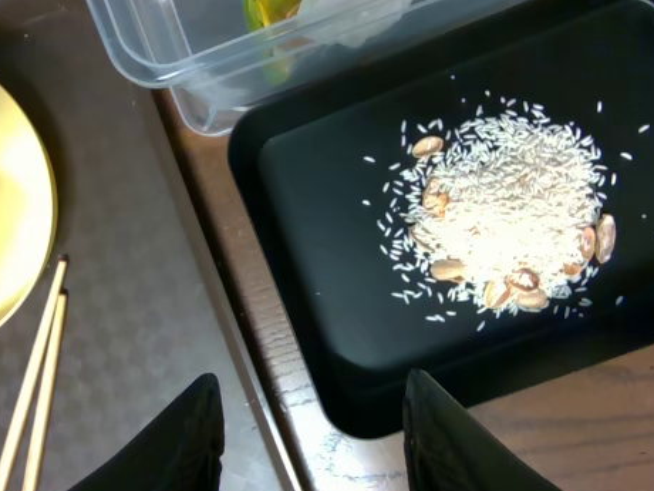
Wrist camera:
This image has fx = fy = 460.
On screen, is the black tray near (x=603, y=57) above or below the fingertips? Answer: above
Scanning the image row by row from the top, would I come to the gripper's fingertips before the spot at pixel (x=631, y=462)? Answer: yes
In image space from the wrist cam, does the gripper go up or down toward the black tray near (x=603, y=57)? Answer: up
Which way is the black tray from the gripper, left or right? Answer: right
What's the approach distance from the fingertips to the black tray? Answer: ~21.7 centimetres
